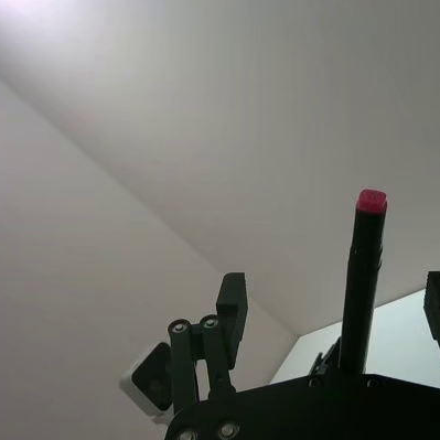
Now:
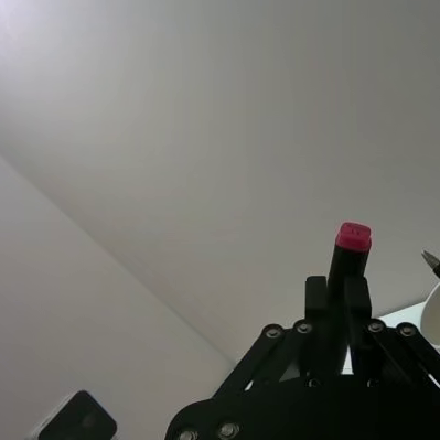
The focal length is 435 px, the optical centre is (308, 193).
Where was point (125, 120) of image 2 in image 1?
[184, 111]
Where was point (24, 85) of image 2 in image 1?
[95, 85]
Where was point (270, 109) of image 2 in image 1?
[314, 92]
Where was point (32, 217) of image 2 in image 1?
[109, 204]
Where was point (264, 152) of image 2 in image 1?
[311, 133]
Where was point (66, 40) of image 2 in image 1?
[129, 41]
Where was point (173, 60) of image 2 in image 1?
[223, 52]
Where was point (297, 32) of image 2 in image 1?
[334, 17]
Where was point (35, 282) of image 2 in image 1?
[115, 262]
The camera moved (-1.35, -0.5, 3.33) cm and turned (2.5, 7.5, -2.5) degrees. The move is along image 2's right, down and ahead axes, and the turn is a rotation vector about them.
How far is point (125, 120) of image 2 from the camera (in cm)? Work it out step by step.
Same point in image 1: (184, 111)
Lens distortion: small
Corrected for the turn = (184, 111) rotated by (-2.5, -7.5, 2.5) degrees = (124, 120)
Disparity in x = 124 - 125 = -1 px, too small to triangulate
Depth by eye ≈ 66.0 cm
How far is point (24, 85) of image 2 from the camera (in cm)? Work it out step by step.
Same point in image 1: (95, 85)
Lens distortion: small
Corrected for the turn = (95, 85) rotated by (-2.5, -7.5, 2.5) degrees = (27, 86)
Disparity in x = 27 - 24 = 3 px, too small to triangulate
Depth by eye ≈ 72.6 cm
